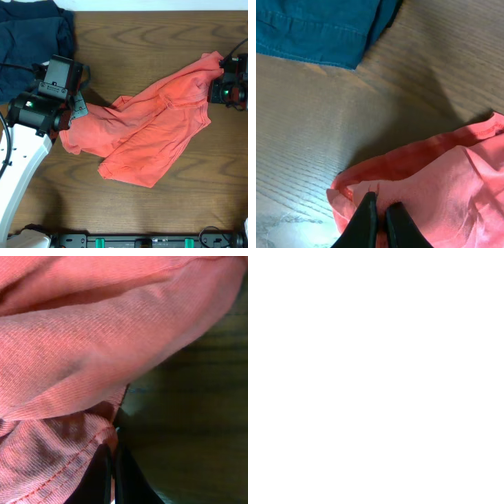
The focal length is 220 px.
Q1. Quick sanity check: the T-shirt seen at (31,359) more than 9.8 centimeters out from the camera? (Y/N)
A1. N

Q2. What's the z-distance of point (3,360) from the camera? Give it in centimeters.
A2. about 6.3 centimeters

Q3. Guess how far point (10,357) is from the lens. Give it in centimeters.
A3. about 6.3 centimeters

